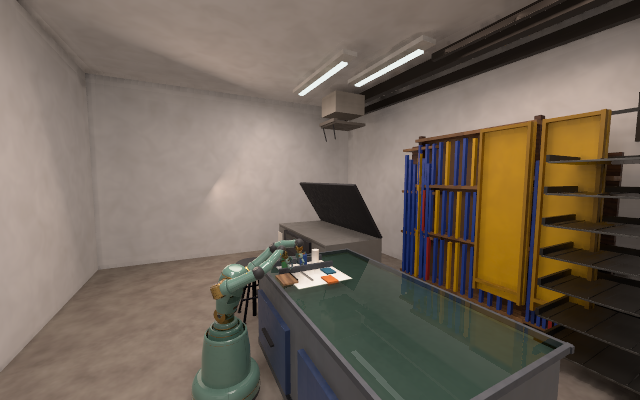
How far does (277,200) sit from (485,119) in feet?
13.80

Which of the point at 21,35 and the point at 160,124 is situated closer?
the point at 21,35

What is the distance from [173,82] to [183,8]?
245.7 cm

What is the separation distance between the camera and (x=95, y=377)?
214.2cm

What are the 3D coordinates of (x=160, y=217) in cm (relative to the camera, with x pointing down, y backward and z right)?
(33.3, -503.6, -303.6)

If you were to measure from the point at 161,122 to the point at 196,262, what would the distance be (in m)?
2.71

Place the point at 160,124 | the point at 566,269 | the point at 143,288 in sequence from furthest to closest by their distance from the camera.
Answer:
the point at 160,124
the point at 143,288
the point at 566,269

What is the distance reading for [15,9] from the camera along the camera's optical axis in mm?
2585

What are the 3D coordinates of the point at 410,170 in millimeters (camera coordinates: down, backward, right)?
(-474, -4252, 1454)

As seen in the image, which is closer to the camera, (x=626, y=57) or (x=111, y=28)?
(x=626, y=57)

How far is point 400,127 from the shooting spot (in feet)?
16.93

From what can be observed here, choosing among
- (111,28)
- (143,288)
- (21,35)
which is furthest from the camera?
(143,288)

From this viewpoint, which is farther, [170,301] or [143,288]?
[143,288]

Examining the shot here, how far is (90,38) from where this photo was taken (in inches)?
130.30

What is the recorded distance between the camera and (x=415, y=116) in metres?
4.82

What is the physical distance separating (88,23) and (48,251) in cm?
263.0

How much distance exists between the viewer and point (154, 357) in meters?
2.38

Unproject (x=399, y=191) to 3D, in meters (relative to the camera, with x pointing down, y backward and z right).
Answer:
(-0.168, -5.242, 1.575)

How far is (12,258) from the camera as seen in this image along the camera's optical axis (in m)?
2.40

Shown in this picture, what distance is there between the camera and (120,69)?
4250 millimetres

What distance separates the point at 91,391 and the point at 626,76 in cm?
536.2

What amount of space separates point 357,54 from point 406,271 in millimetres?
3430

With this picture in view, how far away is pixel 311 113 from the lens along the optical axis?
6.29 m
